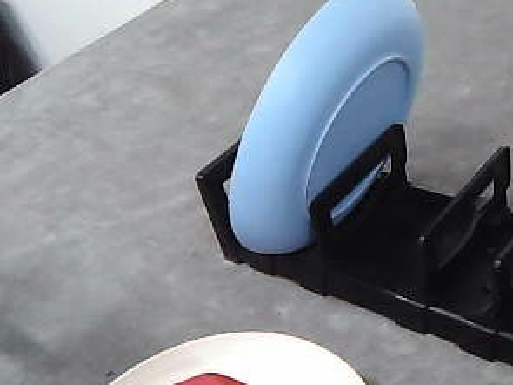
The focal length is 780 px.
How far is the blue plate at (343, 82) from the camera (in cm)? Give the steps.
Real size: about 18.2 cm
Edge pixels: (233, 229), (410, 0)
Size in pixels = sqrt((410 - 233)^2 + (229 - 0)^2) = 289 px
Distance from the camera = focal length * real size / size in pixels = 780 * 18.2 / 289 = 49.1 cm
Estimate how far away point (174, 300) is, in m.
0.580
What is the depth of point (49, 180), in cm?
74.9
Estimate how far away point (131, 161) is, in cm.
74.6
